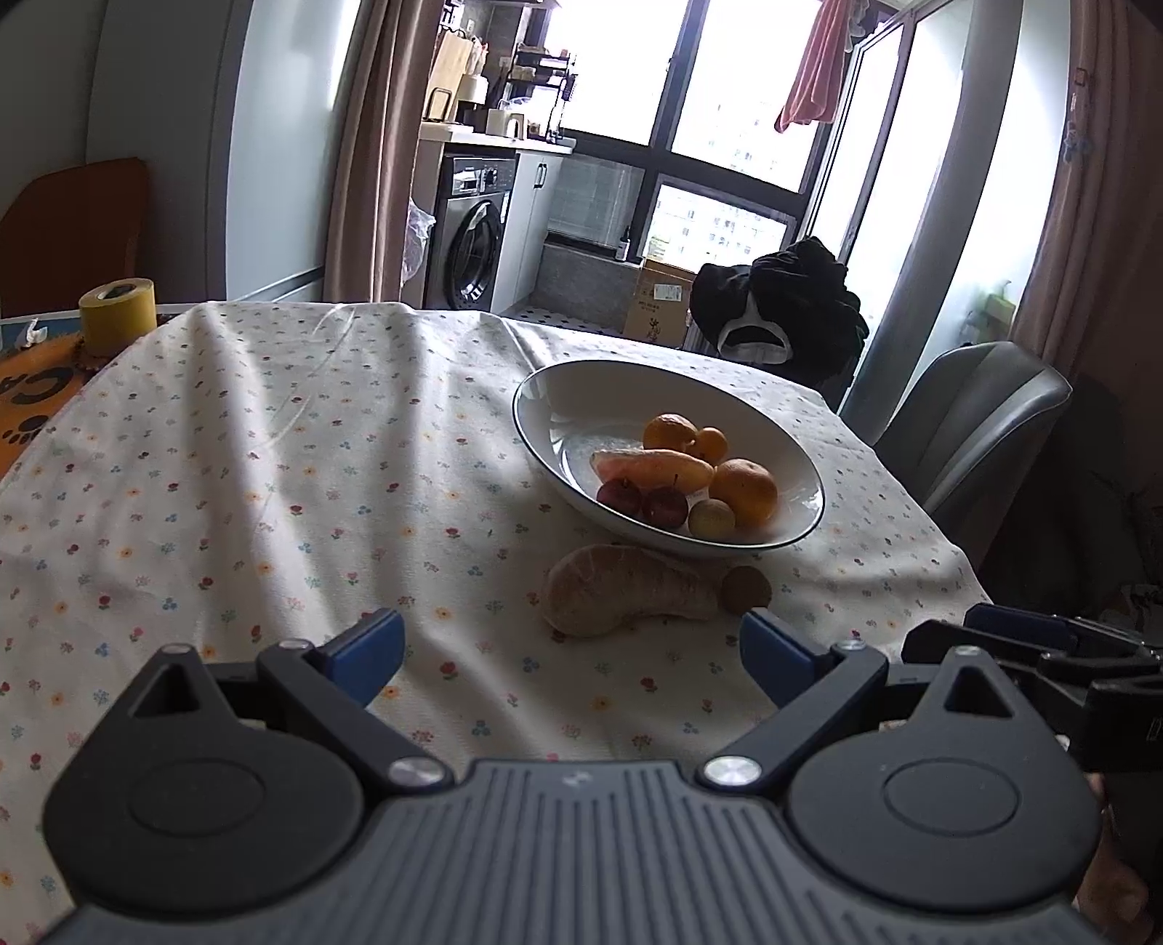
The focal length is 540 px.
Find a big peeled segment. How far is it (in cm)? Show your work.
Pixel: (629, 600)
Edge pixels: (621, 544), (632, 619)
Span in the image = sqrt((632 - 621)^2 + (619 - 544)^2) = 76 px
Real span ≈ 3.7 cm
Depth = focal length * real span / span in the image = 540 * 3.7 / 76 = 26.3 cm
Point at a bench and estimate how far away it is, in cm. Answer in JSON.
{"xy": [291, 473], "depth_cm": 27.5}
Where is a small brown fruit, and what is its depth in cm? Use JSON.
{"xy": [746, 587], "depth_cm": 26.8}
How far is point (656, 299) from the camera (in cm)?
237.1
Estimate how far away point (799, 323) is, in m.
1.132
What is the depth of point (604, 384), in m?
0.390
